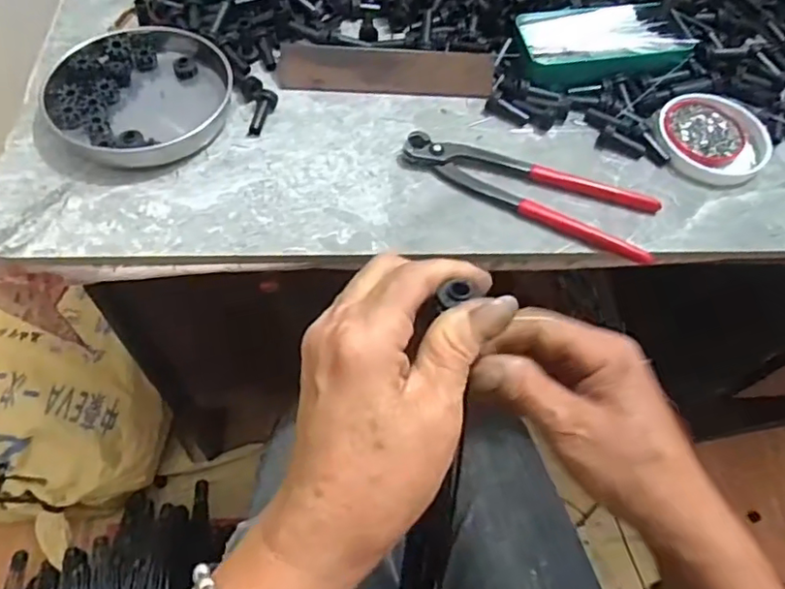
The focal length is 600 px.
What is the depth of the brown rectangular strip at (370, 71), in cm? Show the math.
Edges: (277, 65), (494, 75)
Physical size ~ 18.4 cm
Apparent size = sqrt((494 - 277)**2 + (75 - 65)**2) = 217 px
Depth = focal length * physical size / apparent size = 600 * 18.4 / 217 = 50.9 cm
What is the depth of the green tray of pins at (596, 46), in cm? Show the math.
Edges: (520, 60), (697, 40)
Physical size ~ 15.6 cm
Apparent size = sqrt((697 - 520)**2 + (60 - 40)**2) = 178 px
Depth = focal length * physical size / apparent size = 600 * 15.6 / 178 = 52.6 cm
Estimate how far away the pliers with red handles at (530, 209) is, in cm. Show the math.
Edges: (410, 132), (654, 213)
Physical size ~ 19.7 cm
Apparent size = sqrt((654 - 410)**2 + (213 - 132)**2) = 257 px
Depth = focal length * physical size / apparent size = 600 * 19.7 / 257 = 46.0 cm
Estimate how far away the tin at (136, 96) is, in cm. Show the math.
Edges: (39, 96), (232, 96)
Physical size ~ 15.3 cm
Apparent size = 232 - 39 = 193 px
Depth = focal length * physical size / apparent size = 600 * 15.3 / 193 = 47.6 cm
